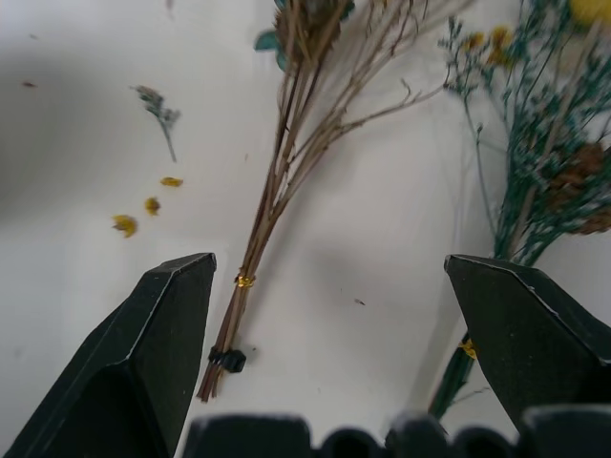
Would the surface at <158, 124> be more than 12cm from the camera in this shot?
yes
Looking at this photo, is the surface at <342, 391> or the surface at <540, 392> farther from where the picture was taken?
the surface at <342, 391>
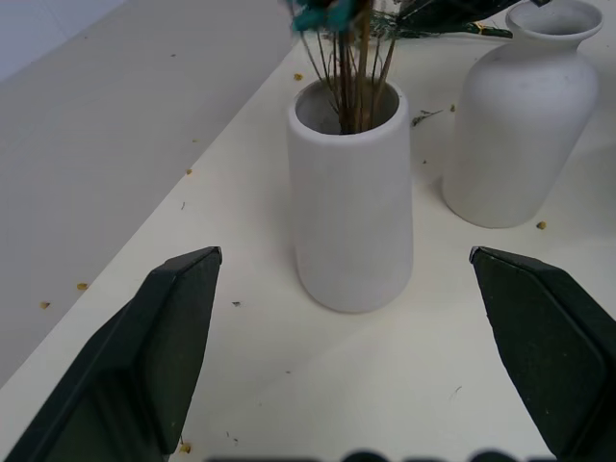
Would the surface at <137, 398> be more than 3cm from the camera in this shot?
yes
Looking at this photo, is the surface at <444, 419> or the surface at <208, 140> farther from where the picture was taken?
the surface at <208, 140>
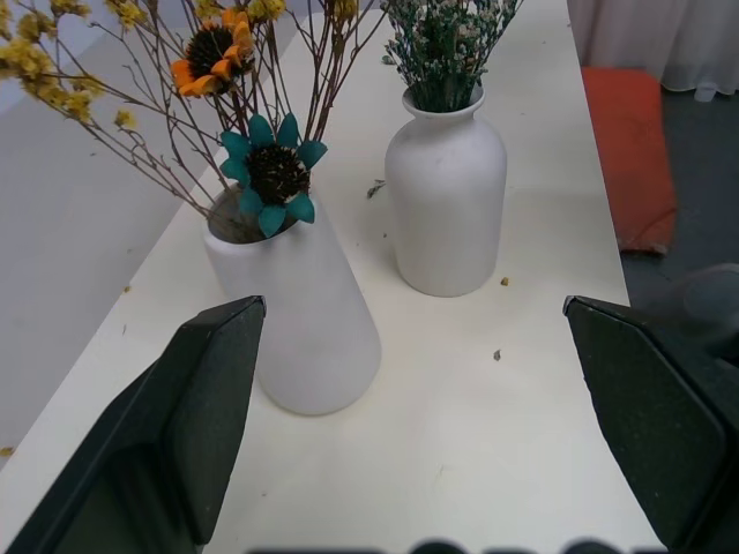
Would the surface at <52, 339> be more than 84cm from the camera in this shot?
no
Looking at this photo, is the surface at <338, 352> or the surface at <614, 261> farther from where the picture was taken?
the surface at <614, 261>
